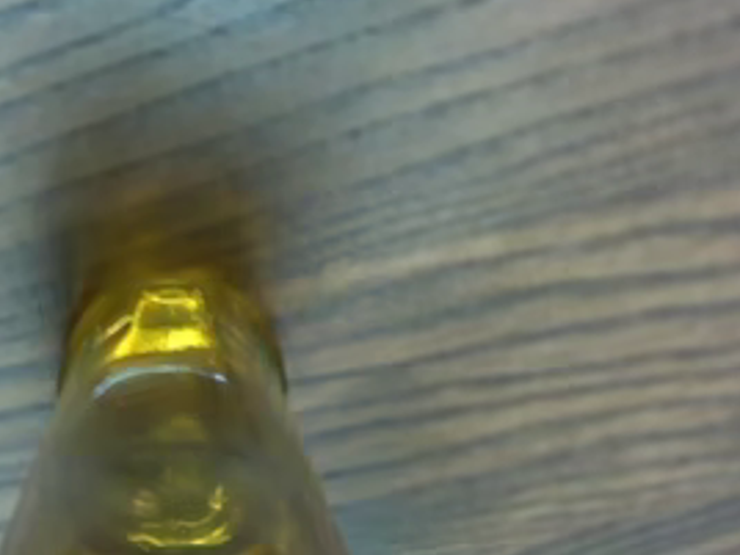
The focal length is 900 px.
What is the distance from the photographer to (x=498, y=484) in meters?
0.202

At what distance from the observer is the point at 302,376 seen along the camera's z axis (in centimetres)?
18.8

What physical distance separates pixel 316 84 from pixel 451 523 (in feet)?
0.326

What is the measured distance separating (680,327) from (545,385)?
0.101ft

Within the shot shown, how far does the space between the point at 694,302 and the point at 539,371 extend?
35 millimetres

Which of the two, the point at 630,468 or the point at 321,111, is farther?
the point at 630,468

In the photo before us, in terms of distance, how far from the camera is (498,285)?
194 millimetres

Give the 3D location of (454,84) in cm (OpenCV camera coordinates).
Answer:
(1.5, -3.8, 18.4)

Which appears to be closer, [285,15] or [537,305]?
[285,15]

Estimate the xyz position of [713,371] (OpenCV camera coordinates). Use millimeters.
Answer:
(72, 21, 207)

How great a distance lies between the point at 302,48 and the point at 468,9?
0.107 feet

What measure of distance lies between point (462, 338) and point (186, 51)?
81mm

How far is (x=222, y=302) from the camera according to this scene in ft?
0.585

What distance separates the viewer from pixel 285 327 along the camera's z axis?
0.608ft

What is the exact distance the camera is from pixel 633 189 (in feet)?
0.642

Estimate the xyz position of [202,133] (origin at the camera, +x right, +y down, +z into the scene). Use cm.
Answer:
(-3.3, -2.8, 17.5)

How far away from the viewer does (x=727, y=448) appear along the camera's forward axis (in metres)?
0.212

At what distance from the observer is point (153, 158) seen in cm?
17.3

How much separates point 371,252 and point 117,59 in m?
0.063

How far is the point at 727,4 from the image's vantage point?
7.57 inches
